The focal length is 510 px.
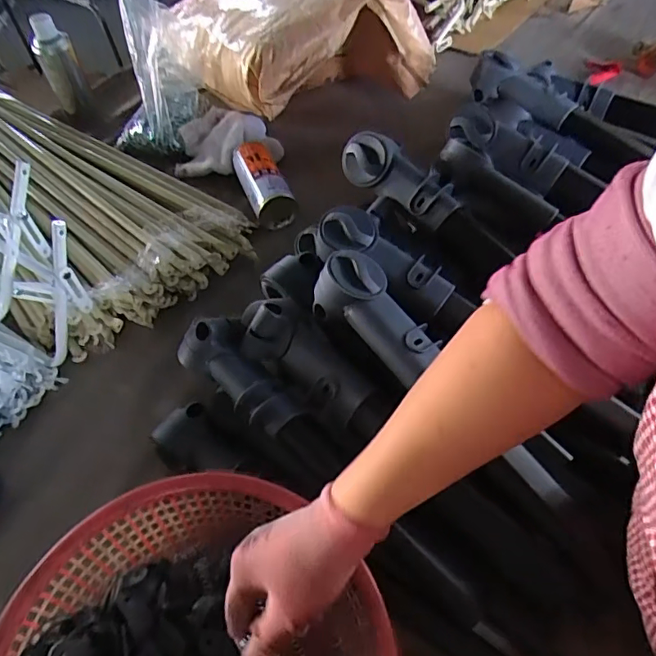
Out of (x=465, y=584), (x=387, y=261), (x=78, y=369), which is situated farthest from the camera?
(x=78, y=369)

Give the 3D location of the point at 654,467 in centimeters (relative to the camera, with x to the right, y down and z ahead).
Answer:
(16.0, 6.8, 25.1)

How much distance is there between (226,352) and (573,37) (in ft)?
3.680

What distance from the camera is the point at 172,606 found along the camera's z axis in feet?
1.473

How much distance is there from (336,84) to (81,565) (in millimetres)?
939

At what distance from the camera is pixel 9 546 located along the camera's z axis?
0.538 metres

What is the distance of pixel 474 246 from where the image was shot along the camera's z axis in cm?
64.7

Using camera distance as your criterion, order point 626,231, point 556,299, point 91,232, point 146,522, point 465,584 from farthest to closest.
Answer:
point 91,232, point 146,522, point 465,584, point 556,299, point 626,231

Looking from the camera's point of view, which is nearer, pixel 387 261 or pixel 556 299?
pixel 556 299

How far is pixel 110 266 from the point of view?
0.718 m

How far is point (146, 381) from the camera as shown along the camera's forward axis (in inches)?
25.95

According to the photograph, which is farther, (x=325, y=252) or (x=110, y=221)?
(x=110, y=221)

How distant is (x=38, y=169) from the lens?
810 mm

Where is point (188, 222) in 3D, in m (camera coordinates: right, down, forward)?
(-0.202, -0.153, 0.743)

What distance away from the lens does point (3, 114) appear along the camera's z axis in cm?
88.6

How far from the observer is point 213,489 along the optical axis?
0.467 m

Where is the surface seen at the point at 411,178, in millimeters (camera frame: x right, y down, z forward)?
(103, -183, 627)

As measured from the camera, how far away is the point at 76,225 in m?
0.751

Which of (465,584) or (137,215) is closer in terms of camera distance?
(465,584)

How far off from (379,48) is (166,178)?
412 mm

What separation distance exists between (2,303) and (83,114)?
1.827 feet

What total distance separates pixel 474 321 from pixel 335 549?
6.94 inches

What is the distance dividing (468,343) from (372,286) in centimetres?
19.4
